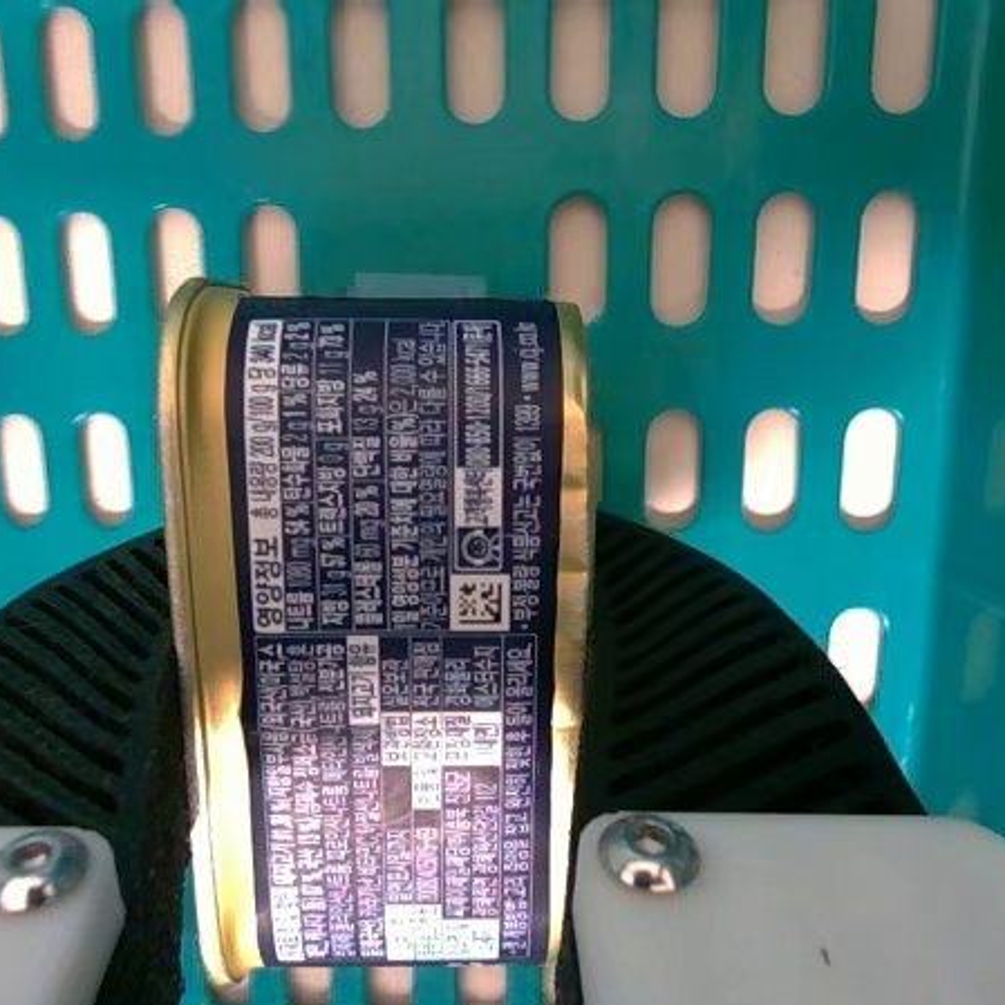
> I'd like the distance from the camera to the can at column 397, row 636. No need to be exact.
~10 cm
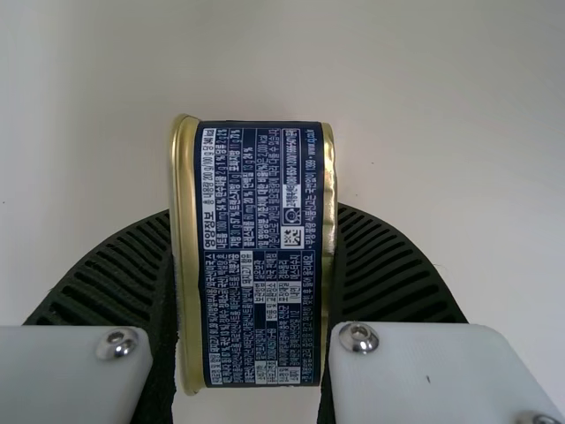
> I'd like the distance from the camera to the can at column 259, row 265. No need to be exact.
~10 cm
